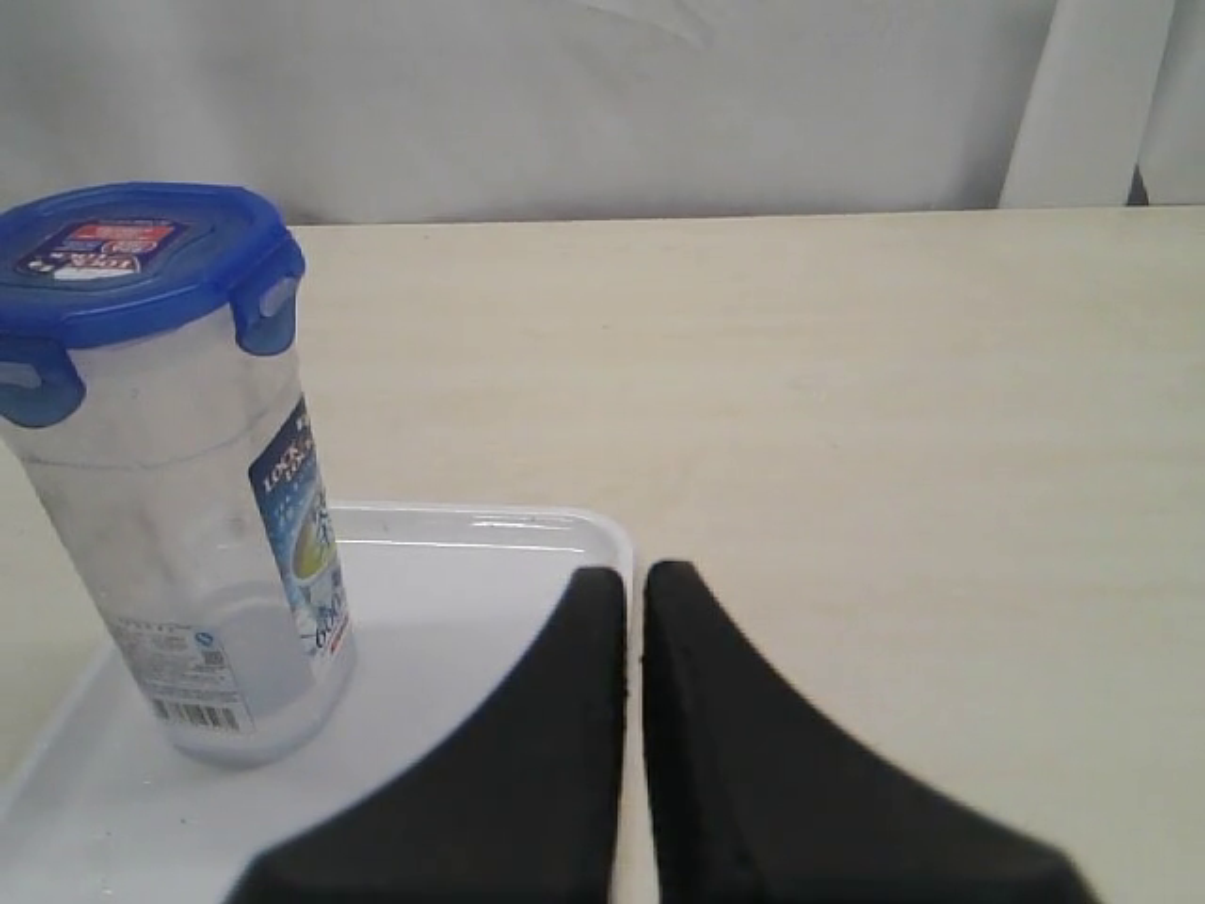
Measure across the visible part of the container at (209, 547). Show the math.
True size ≈ 17.9 cm
Opposite edges: (131, 184), (205, 755)
Apparent size = sqrt((205 - 131)^2 + (755 - 184)^2) = 576 px
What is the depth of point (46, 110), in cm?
66.4
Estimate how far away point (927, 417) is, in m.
0.478
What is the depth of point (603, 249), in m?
0.663
